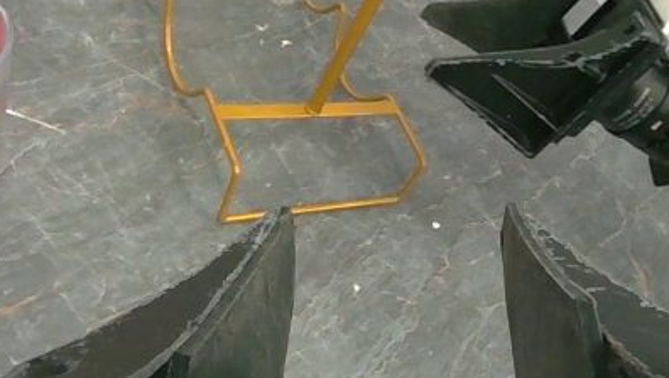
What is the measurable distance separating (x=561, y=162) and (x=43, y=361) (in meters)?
0.655

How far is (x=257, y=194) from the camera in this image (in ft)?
1.717

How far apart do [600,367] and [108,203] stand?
1.424 feet

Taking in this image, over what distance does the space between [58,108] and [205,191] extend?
0.361 ft

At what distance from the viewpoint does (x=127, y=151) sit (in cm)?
50.3

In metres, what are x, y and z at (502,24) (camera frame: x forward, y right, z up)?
(0.457, 0.108, 0.106)

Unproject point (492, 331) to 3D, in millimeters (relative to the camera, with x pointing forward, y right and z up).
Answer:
(534, 116, -104)

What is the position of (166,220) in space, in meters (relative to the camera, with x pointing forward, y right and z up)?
(0.485, -0.106, -0.019)

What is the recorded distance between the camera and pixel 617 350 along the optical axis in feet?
0.256

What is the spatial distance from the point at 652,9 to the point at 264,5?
350 millimetres

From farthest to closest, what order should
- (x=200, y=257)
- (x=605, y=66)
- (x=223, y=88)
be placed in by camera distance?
1. (x=223, y=88)
2. (x=200, y=257)
3. (x=605, y=66)

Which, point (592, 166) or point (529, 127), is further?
point (592, 166)

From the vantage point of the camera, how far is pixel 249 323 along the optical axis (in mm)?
103

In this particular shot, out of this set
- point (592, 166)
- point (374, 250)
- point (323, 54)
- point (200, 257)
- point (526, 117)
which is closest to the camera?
point (526, 117)

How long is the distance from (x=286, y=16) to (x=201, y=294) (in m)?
0.575

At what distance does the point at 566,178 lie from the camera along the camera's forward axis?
676 mm

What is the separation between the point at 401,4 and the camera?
0.731 meters

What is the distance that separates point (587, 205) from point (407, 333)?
255 mm

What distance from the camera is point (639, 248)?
0.657 m

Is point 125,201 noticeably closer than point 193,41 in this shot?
Yes

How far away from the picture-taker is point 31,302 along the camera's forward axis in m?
0.422

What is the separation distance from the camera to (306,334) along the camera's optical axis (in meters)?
0.475

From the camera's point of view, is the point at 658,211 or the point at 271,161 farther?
the point at 658,211
